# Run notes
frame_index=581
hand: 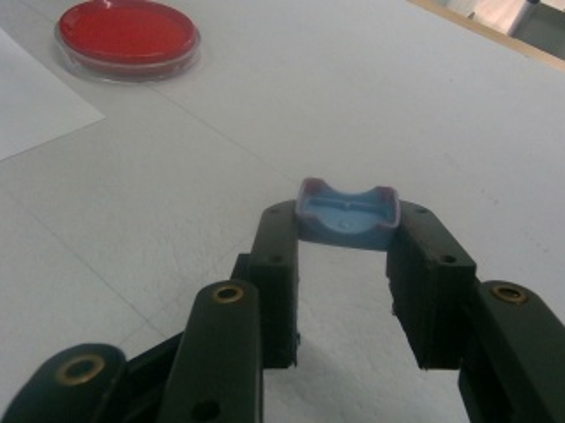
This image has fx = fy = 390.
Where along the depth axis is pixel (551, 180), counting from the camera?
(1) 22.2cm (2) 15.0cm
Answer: (1)
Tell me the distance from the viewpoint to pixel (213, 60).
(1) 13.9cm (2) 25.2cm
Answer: (2)
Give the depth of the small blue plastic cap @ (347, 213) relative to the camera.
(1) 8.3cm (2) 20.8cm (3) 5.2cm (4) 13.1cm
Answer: (1)
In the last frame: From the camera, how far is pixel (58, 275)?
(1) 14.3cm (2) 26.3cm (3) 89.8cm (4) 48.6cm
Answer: (1)
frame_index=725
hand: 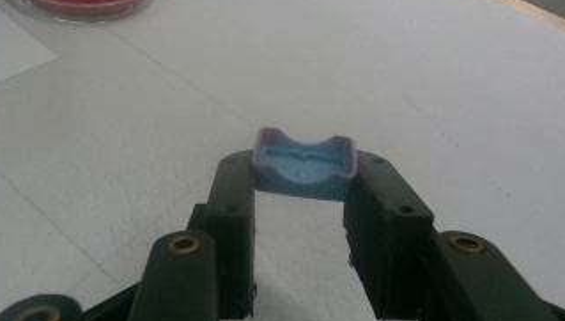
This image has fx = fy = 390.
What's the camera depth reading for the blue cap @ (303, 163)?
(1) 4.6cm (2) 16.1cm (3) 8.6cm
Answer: (3)
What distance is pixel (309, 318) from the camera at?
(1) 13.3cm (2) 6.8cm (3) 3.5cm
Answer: (1)
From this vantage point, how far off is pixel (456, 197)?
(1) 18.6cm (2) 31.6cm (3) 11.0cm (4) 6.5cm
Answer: (1)
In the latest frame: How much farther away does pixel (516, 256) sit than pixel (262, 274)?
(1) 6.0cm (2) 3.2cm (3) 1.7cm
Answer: (2)
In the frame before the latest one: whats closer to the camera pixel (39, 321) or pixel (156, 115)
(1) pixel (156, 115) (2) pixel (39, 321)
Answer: (2)
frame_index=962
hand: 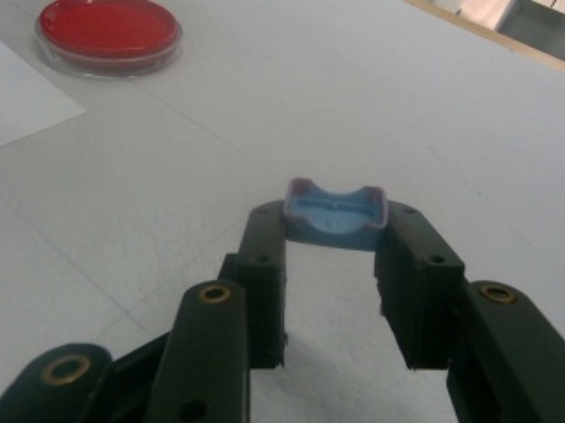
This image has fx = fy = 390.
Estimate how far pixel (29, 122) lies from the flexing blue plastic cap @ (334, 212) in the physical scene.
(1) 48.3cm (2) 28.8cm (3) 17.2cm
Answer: (3)
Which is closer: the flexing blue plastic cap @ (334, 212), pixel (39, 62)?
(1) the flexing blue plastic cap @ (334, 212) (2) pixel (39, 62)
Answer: (1)
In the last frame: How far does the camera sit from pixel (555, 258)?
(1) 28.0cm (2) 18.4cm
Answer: (2)
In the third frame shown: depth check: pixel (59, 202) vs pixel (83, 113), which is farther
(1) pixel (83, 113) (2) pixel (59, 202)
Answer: (1)
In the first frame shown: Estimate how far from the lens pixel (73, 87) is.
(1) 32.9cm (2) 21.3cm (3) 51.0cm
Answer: (2)
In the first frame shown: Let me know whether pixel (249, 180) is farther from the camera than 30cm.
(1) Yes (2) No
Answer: (2)
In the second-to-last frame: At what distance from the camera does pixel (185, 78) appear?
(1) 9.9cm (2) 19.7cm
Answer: (2)
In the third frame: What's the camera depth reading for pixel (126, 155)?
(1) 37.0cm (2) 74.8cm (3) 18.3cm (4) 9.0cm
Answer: (3)
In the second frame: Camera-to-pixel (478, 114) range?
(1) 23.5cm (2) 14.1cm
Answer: (1)
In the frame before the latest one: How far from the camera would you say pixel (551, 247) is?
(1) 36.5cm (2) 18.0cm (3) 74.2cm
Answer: (2)
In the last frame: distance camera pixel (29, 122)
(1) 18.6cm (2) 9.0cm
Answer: (1)
